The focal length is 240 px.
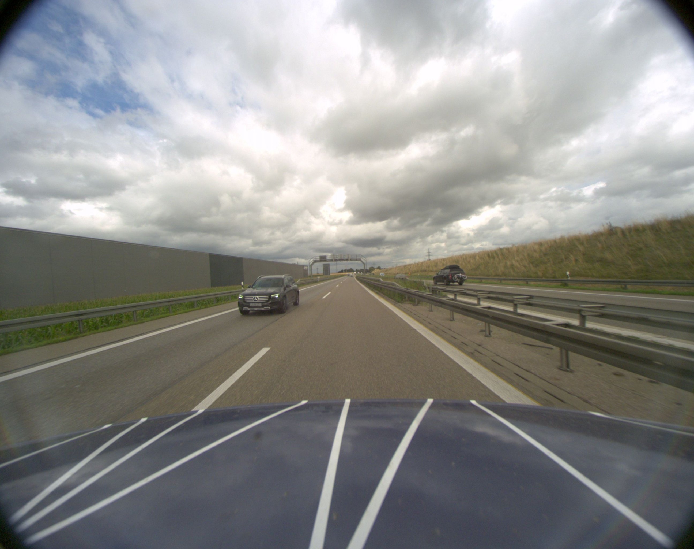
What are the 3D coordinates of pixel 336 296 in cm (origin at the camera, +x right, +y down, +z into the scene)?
(-95, 149, 1915)

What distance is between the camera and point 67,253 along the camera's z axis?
1978 inches

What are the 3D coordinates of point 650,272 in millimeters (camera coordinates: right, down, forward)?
(23298, -369, 18782)

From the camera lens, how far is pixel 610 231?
27.4 meters

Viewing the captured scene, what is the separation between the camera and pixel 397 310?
1100cm

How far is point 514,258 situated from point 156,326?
1777 inches

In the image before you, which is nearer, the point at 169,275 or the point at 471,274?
the point at 471,274

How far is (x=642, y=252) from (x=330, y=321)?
2902 cm

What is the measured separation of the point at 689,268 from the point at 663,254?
9.62 feet

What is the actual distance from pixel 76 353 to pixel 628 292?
79.3ft

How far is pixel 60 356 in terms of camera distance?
19.0ft

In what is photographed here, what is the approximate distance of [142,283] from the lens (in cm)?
6778

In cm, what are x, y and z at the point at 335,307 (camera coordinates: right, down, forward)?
(-66, 157, 1285)

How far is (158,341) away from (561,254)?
39.5m

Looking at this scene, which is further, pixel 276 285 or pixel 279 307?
pixel 276 285

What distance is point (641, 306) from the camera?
9.40 meters

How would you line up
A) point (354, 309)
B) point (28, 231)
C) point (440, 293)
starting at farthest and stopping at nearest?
point (28, 231)
point (440, 293)
point (354, 309)

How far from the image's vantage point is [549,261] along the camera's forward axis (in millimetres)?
30428

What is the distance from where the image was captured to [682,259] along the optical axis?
17924mm

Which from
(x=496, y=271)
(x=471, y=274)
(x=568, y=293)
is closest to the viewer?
(x=568, y=293)

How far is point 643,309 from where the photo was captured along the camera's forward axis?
8.67m

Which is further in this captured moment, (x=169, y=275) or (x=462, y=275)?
(x=169, y=275)

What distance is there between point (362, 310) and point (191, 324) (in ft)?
23.1
